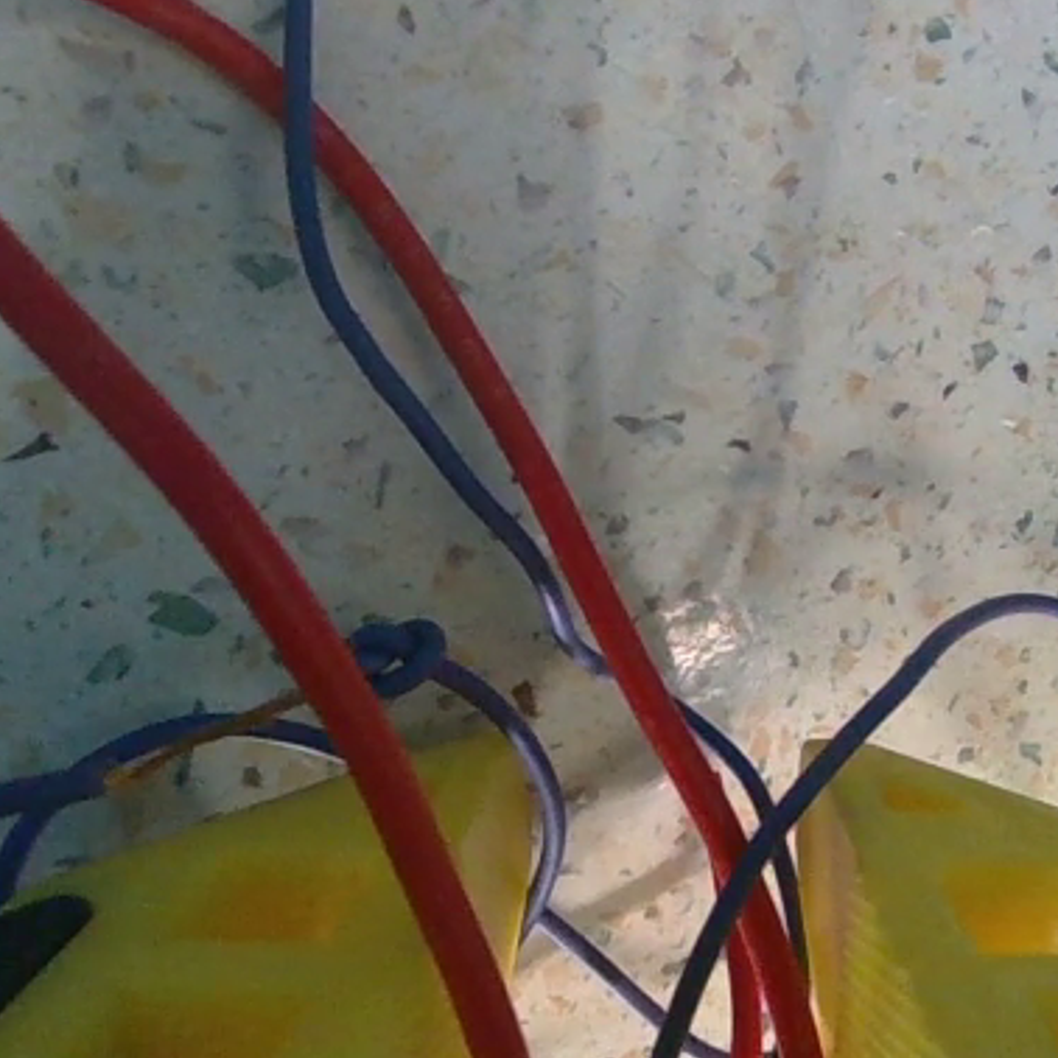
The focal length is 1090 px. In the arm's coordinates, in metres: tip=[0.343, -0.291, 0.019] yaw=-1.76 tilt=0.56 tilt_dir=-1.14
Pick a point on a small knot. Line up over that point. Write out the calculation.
Small knot: at (396, 653)
Going straight down, the gripper lands at: (652, 793)
Error right in the image ≈ -0.020 m
Error up in the image ≈ 0.014 m
Image right, in the arm's axes = (cos(yaw), sin(yaw)) = (cos(-1.76), sin(-1.76)) = (-0.188, -0.982)
Image up, in the arm's axes = (-sin(yaw), cos(yaw)) = (0.982, -0.188)
Move = error right × image right + error up × image up = -0.020 × (-0.188, -0.982) + 0.014 × (0.982, -0.188) = (0.018, 0.017) m
Target = tip + move = (0.343, -0.291) + (0.018, 0.017) = (0.361, -0.274) m
Length of the move = √(0.018² + 0.017²) = 0.025 m
Lined up before the move (within 0.02 m)? 0.025 ≥ 0.02, so no
